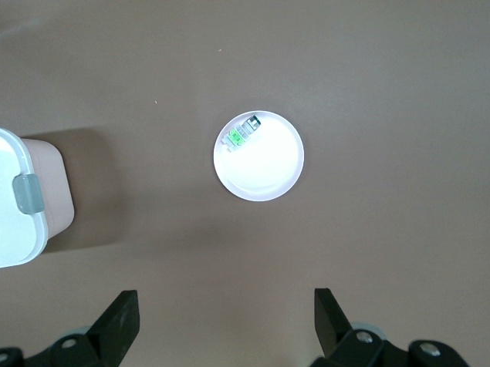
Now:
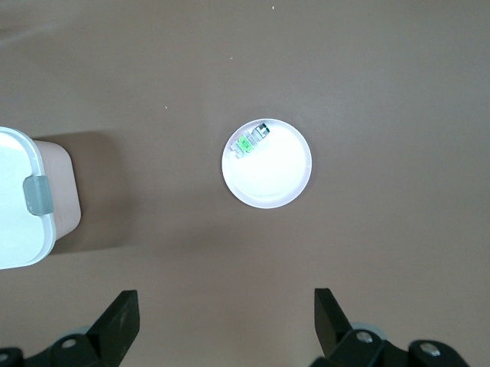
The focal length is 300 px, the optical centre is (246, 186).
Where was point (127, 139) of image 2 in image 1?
[118, 135]
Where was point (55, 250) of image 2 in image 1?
[48, 249]
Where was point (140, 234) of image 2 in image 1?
[134, 230]
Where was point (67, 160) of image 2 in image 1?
[58, 158]
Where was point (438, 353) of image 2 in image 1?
on the gripper
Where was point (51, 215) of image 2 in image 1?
[42, 213]
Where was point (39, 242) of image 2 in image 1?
[31, 241]
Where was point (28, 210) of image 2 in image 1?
[19, 209]
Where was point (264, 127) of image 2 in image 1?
[255, 119]
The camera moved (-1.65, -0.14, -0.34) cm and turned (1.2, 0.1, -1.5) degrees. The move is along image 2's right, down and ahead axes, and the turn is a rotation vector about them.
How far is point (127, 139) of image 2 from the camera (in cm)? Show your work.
Match in image 1: (118, 135)
Lens distortion: small
Corrected for the turn = (118, 135) rotated by (-1.2, -0.1, 1.5) degrees = (119, 138)
Shift in x = 119 - 127 = -8 px, too small to triangulate
Depth by eye ~ 63.0 cm
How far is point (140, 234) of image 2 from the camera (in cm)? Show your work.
Match in image 1: (134, 230)
Lens distortion: small
Corrected for the turn = (134, 230) rotated by (-1.2, -0.1, 1.5) degrees = (132, 233)
Shift in x = 132 - 140 = -8 px, too small to triangulate
Depth by eye ~ 65.4 cm
